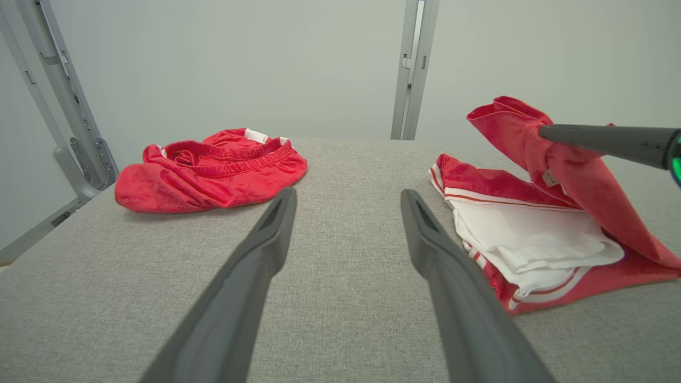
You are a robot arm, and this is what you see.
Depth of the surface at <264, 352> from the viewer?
Somewhere near 0.189 meters.
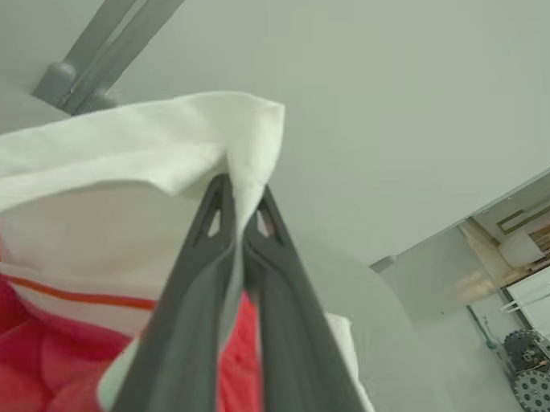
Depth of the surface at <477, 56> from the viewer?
Somewhere near 0.709 meters.
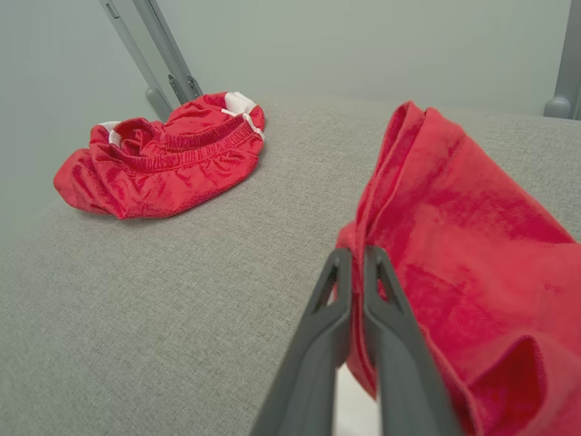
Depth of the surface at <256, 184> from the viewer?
Somewhere near 0.358 meters.
